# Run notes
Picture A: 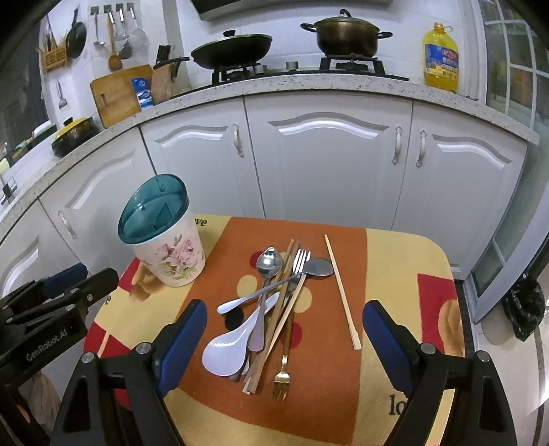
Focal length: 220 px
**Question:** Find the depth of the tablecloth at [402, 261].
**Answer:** 303 millimeters

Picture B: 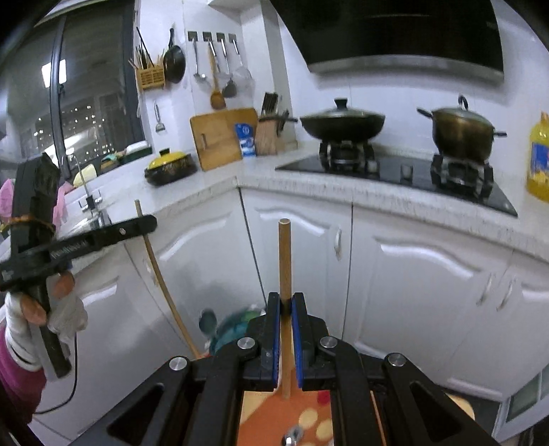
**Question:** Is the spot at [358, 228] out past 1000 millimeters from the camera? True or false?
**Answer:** false

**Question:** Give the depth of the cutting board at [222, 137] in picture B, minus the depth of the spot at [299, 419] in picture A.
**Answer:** 861 millimeters

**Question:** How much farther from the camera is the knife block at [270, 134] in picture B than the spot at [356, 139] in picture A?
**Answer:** 519 millimeters

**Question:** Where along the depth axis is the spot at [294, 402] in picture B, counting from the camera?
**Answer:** 303 millimeters

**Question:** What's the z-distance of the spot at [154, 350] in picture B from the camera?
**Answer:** 654 millimeters

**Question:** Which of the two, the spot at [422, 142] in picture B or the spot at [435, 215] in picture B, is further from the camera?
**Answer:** the spot at [422, 142] in picture B

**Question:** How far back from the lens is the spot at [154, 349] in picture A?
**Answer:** 64 millimeters

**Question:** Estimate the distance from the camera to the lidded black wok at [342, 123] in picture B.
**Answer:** 642 millimeters

